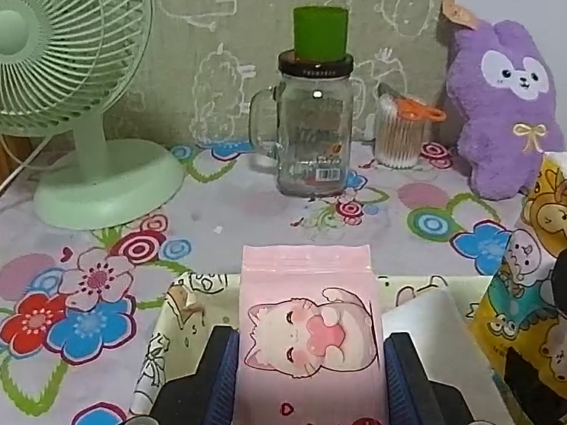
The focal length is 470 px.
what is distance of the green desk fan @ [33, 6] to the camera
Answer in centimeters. 26.9
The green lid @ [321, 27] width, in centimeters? 4.8
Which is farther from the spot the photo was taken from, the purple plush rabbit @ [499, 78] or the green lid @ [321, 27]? purple plush rabbit
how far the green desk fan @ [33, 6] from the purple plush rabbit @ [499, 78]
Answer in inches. 17.9
